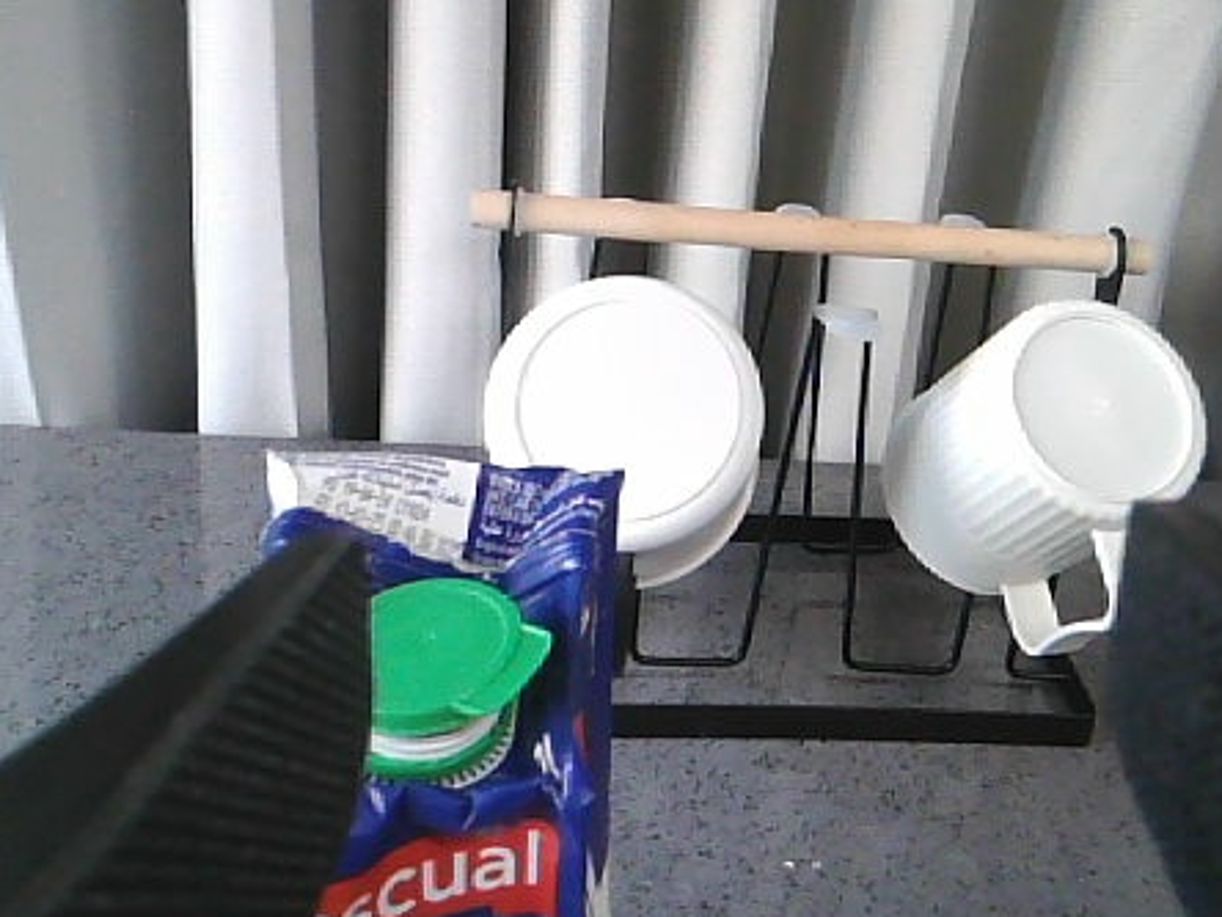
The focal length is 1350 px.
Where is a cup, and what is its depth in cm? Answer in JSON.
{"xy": [1022, 461], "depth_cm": 42.1}
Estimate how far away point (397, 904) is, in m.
0.206
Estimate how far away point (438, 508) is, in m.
0.243
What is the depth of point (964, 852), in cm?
45.1
